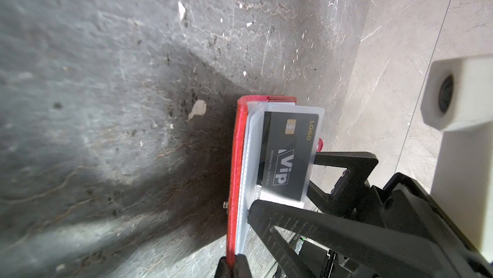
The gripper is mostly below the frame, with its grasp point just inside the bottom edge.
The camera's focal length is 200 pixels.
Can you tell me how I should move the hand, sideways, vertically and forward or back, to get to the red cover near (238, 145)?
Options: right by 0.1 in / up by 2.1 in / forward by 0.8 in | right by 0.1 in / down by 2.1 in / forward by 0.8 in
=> right by 0.1 in / up by 2.1 in / forward by 0.8 in
